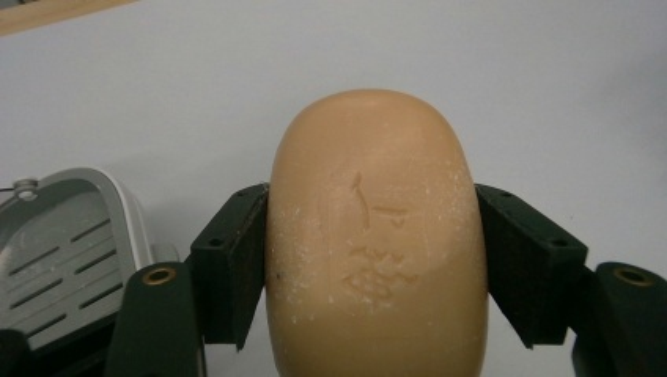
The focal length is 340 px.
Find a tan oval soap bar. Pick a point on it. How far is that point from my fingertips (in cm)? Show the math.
Where the fingertips would meet: at (362, 211), depth ~ 11.4 cm
Tan oval soap bar: at (376, 263), depth ~ 7.0 cm
Ahead = object depth - fingertip depth = 7.0 - 11.4 = -4.4 cm
Right of the fingertips ~ -0.1 cm
Down from the fingertips ~ 0.8 cm
Straight-line distance = sqrt(ahead**2 + right**2 + down**2) = sqrt((-4.4)**2 + (-0.1)**2 + 0.8**2) = 4.5 cm
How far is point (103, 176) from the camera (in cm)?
15.2
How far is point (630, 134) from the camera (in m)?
0.247
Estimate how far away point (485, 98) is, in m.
0.258
